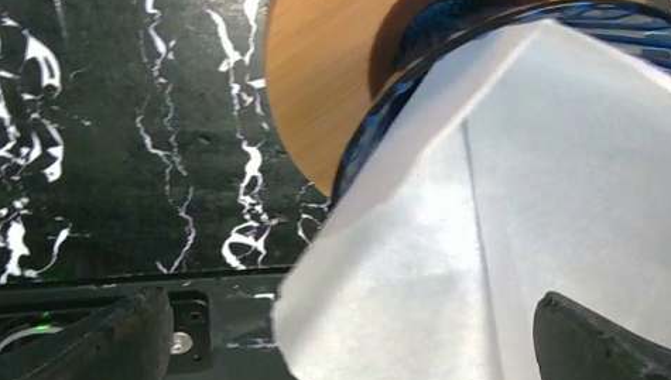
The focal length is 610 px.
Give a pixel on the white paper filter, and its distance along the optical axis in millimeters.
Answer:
[536,233], 135 millimeters

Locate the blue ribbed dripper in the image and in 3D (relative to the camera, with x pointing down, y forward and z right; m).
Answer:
(634, 30), at (-0.036, 0.135, 0.067)

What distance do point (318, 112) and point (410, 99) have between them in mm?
65

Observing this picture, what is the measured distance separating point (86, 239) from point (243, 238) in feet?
0.30

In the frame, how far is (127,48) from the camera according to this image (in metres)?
0.30

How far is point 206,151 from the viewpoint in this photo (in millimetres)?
344

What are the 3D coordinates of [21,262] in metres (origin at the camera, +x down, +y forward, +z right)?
(0.042, 0.358, -0.182)

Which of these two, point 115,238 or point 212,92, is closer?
point 212,92

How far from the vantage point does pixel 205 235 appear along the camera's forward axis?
1.229 ft

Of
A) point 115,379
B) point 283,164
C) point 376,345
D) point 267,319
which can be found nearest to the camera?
point 115,379

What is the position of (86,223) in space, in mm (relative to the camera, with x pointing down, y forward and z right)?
(20, 354, -142)

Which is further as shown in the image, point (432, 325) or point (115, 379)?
point (432, 325)

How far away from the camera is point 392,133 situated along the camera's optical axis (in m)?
0.12

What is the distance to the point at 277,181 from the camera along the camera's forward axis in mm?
365

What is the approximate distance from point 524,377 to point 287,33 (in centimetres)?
11.1

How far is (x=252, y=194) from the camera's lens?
366mm

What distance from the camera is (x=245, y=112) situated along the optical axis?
0.34m

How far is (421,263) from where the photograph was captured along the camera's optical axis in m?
0.13
